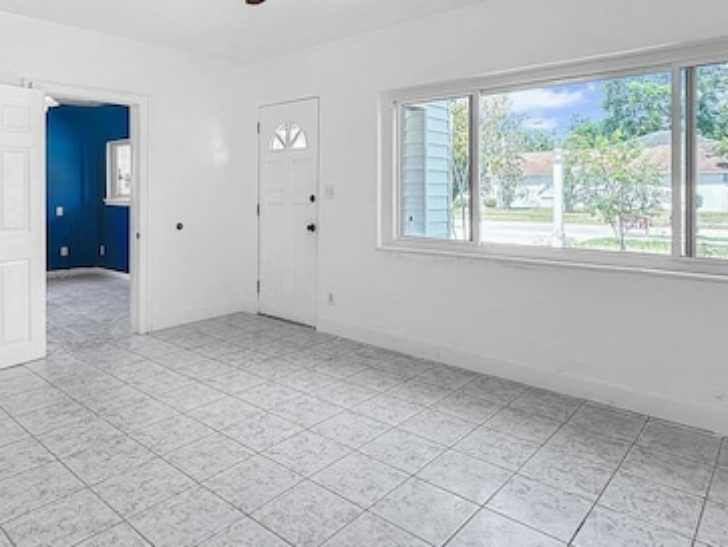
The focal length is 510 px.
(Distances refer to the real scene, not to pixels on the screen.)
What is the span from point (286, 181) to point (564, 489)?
3497 mm

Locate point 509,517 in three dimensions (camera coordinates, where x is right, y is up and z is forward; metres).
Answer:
(0.57, -0.95, 2.30)

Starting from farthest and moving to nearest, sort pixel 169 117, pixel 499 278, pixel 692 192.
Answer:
1. pixel 169 117
2. pixel 499 278
3. pixel 692 192

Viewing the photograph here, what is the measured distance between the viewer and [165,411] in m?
3.16

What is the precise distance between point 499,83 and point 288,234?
8.06 ft

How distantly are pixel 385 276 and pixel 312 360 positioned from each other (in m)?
0.90

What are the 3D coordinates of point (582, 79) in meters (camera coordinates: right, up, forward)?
(1.44, 1.31, 3.32)

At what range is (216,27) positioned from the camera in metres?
3.85

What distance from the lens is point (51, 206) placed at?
23.0 feet

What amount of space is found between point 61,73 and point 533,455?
4.25m

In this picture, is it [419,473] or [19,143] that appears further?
[19,143]

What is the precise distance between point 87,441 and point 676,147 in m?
3.68

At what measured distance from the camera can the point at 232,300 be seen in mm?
5473

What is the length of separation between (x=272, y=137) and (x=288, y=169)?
0.42 m

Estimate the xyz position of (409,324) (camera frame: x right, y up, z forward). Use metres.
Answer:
(0.34, -0.36, 4.25)

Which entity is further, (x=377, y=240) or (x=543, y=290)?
(x=377, y=240)

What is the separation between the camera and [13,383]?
351cm

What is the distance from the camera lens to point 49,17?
3.54m

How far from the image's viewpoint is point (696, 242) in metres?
3.10

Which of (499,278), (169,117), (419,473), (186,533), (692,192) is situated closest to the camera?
(186,533)

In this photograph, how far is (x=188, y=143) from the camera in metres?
4.81

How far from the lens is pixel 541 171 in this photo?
11.8 ft

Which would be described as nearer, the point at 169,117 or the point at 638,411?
the point at 638,411
